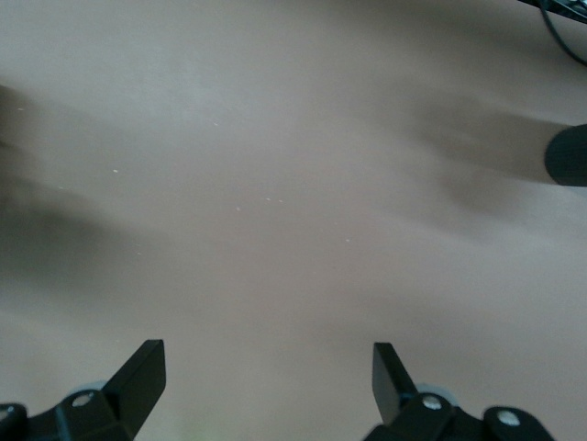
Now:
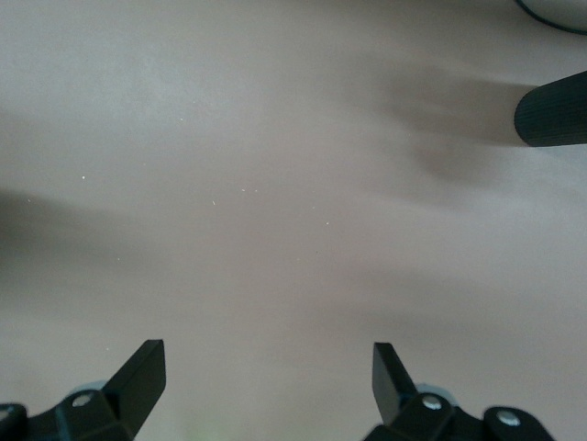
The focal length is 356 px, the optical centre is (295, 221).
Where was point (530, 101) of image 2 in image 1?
[565, 140]
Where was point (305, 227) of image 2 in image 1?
[325, 242]
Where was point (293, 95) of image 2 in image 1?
[327, 111]
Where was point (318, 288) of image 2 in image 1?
[332, 304]
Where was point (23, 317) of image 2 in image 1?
[39, 301]
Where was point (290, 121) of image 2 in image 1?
[321, 137]
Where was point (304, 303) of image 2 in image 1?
[315, 318]
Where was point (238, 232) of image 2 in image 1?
[258, 240]
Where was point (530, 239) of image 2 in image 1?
[551, 277]
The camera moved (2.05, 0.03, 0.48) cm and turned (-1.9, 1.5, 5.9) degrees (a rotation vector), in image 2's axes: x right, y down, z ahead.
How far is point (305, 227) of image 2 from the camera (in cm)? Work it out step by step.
Same point in image 1: (325, 242)
Lens distortion: small
Corrected for the turn = (325, 242) rotated by (1.9, -1.5, -5.9) degrees = (317, 227)
Parallax in x = 317 - 305 = 12 px
Pixels from centre = 317 - 295 = 22 px
Depth = (focal length · move right - pixels from centre · move ahead) / parallax = (356 · 2.05 - 22 · 0.48) / 12 = (729.8 - 10.56) / 12 = 719.24 / 12 = 59.9 cm
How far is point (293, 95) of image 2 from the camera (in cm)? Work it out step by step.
Same point in image 1: (327, 111)
Lens distortion: small
Corrected for the turn = (327, 111) rotated by (1.9, -1.5, -5.9) degrees = (306, 96)
Parallax in x = 306 - 293 = 13 px
Pixels from centre = 306 - 295 = 11 px
Depth = (focal length · move right - pixels from centre · move ahead) / parallax = (356 · 2.05 - 11 · 0.48) / 13 = (729.8 - 5.28) / 13 = 724.52 / 13 = 55.7 cm
